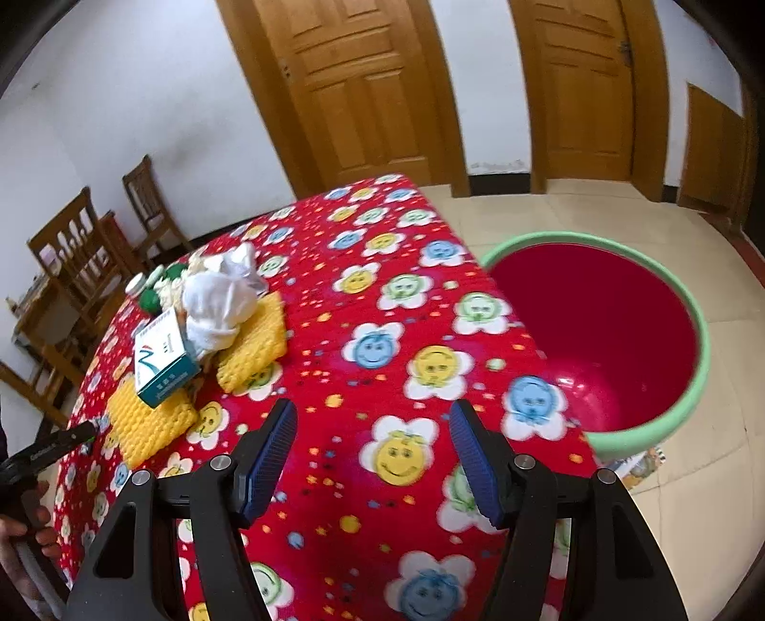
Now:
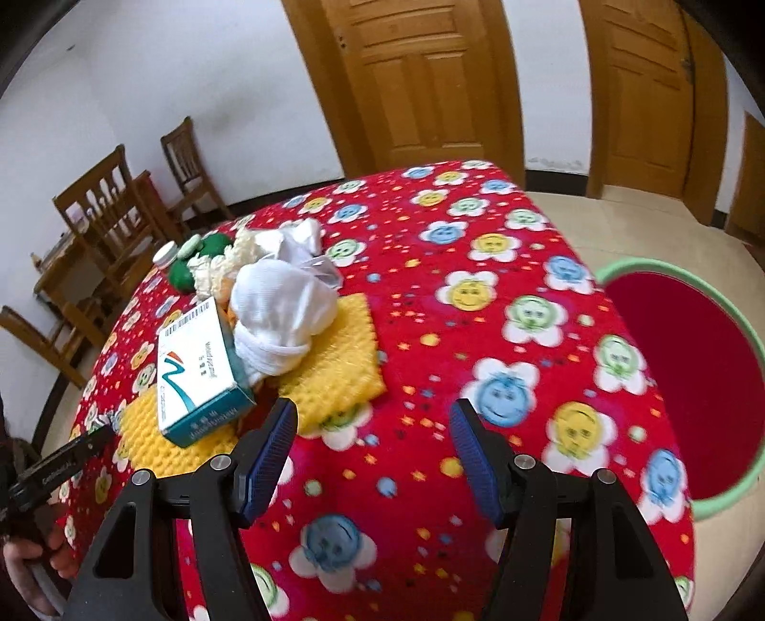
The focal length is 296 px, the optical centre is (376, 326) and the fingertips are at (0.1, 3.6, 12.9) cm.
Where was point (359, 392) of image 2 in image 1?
[267, 353]
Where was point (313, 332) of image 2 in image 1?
[240, 320]
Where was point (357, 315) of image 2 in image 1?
[272, 306]
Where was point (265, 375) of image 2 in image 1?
[207, 351]
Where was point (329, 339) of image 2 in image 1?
[252, 325]
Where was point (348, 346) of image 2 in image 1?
[264, 327]
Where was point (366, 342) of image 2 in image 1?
[276, 322]
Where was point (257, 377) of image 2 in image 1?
[203, 354]
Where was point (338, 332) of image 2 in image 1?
[259, 320]
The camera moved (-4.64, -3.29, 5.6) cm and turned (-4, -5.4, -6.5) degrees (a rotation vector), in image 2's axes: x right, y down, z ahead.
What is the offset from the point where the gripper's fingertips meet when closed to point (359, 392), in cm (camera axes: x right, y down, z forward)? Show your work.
Same point in image 1: (267, 353)
Lens distortion: small
Corrected for the turn = (267, 353) rotated by (4, 5.4, 6.5) degrees = (297, 321)
Shift in y = 321 - 392 = -71 px
Pixels from centre = 321 - 326 = -5 px
Depth = (focal length * move down - pixels from centre * move ahead) / shift = (296 * (-3.29) - (-5) * 5.6) / (-71) = (-973.84 - (-28)) / (-71) = -945.84 / (-71) = 13.3 cm
Right of the camera = (x - centre x) * depth / focal length = (359 - 376) * 13.3 / 296 = -0.8 cm
Down from the camera = (y - centre y) * depth / focal length = (392 - 326) * 13.3 / 296 = 3.0 cm
From the fingertips = (right, down, depth) - fingertips = (-0.8, 3.0, 13.3) - (0.1, 3.6, 12.9) = (-0.9, -0.6, 0.4) cm
Between the fingers? maybe
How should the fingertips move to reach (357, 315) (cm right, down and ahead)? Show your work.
Same point in image 1: (272, 306)
Lens distortion: too large to triangulate
Depth by eye ~ 17.1 cm
Right of the camera = (x - centre x) * depth / focal length = (357 - 376) * 17.1 / 296 = -1.1 cm
Down from the camera = (y - centre y) * depth / focal length = (315 - 326) * 17.1 / 296 = -0.6 cm
From the fingertips = (right, down, depth) - fingertips = (-1.1, -0.6, 17.1) - (0.1, 3.6, 12.9) = (-1.2, -4.2, 4.2) cm
Between the fingers? no
